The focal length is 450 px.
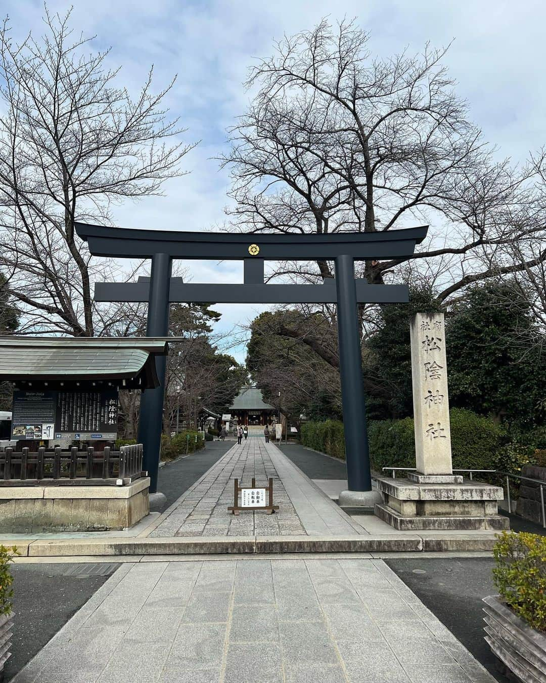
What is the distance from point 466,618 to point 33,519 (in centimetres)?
669

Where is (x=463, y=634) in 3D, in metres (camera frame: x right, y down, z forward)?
(1.78, 2.73, 4.18)

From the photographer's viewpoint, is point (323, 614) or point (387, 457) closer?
point (323, 614)

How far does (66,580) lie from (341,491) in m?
7.71

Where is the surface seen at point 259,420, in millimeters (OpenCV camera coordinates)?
(-2036, 12024, 68125)

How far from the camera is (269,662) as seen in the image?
3.64 m

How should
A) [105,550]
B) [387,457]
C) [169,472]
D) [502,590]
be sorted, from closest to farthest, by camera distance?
[502,590] < [105,550] < [387,457] < [169,472]

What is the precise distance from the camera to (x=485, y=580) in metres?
5.67

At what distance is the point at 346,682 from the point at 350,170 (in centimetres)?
1433

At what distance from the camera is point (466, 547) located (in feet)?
22.8

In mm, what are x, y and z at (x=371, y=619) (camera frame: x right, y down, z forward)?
(988, 2771, 4480)

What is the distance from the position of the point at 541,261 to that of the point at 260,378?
63.2 ft

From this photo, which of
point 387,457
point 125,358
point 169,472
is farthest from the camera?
point 169,472

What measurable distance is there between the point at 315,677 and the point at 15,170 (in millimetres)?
11399

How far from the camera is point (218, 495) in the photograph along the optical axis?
11602 millimetres

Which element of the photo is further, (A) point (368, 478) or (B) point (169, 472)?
(B) point (169, 472)

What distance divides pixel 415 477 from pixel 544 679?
212 inches

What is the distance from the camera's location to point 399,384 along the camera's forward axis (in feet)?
48.2

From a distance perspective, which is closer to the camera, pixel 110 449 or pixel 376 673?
pixel 376 673

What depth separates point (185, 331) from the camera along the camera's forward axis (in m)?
25.9

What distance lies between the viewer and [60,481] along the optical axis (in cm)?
768

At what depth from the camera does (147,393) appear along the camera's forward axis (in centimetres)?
959

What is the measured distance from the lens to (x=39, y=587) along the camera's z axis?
5504 mm
